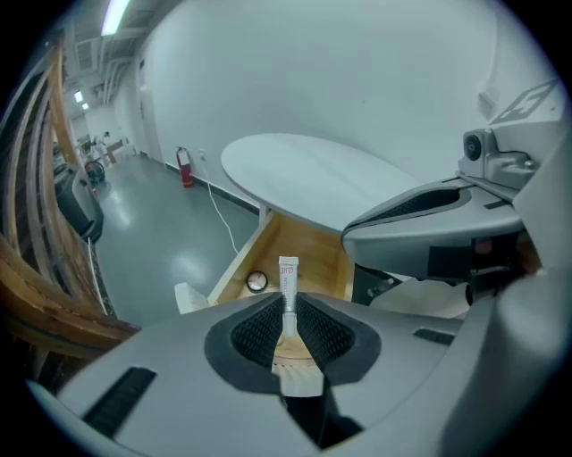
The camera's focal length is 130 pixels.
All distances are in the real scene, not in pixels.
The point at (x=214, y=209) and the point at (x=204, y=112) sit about 85.6 centimeters from each other.
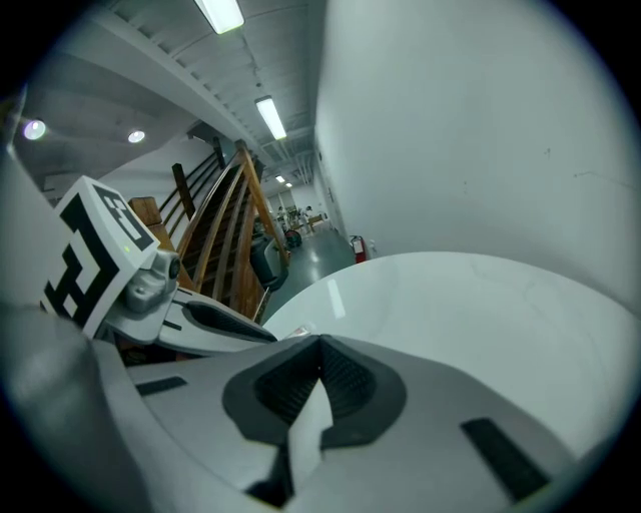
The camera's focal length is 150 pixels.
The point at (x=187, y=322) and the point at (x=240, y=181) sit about 249.0 centimeters from each other.
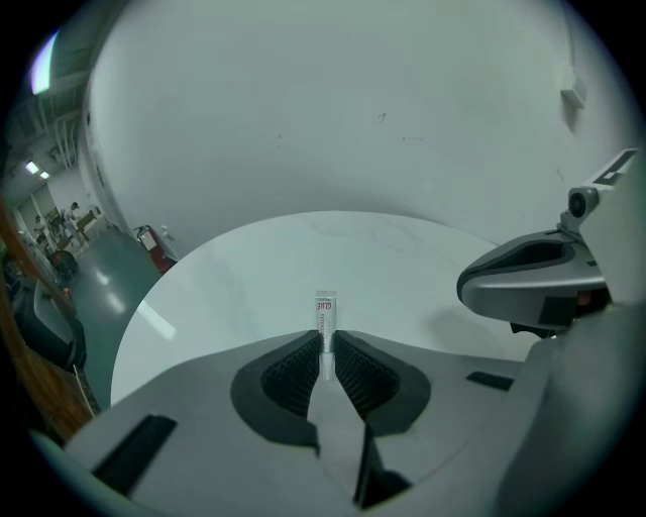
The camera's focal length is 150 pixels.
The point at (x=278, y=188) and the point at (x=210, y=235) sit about 50.6 centimeters from each other.
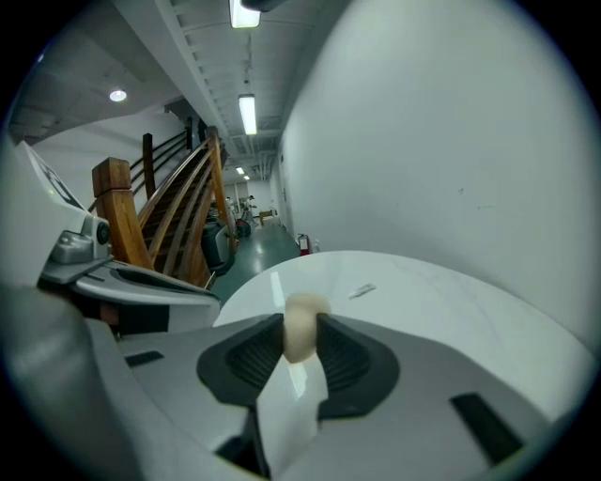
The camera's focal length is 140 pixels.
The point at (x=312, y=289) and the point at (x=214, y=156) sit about 260.0 centimeters from each other.
